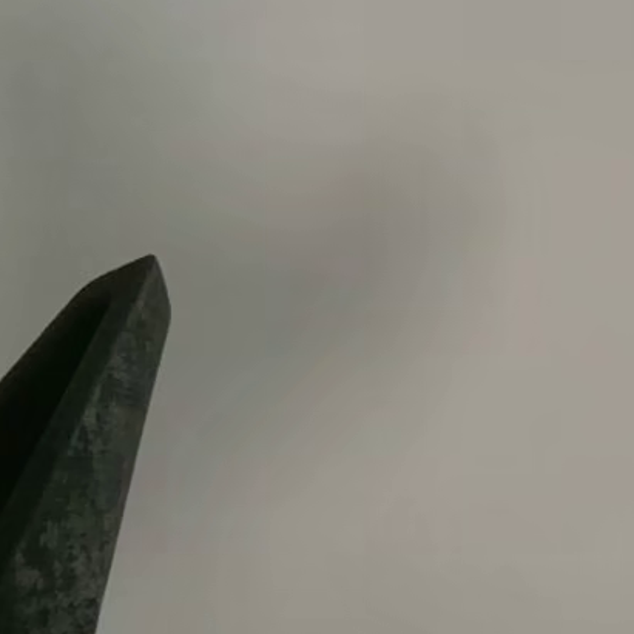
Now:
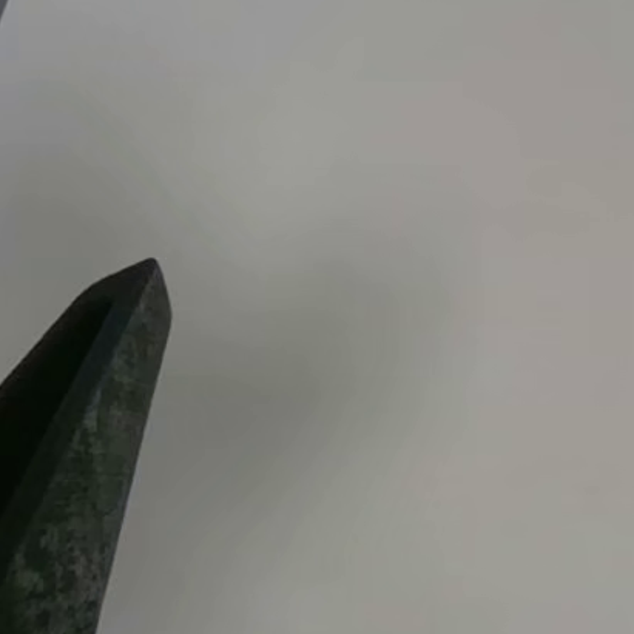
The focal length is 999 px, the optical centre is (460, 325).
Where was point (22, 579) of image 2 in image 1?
on the gripper
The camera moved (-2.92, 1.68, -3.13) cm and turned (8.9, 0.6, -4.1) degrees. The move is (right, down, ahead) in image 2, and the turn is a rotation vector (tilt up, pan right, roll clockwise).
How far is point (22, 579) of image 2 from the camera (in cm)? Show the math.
Match in image 1: it moves with the camera, so can't triangulate
Depth: about 8.0 cm
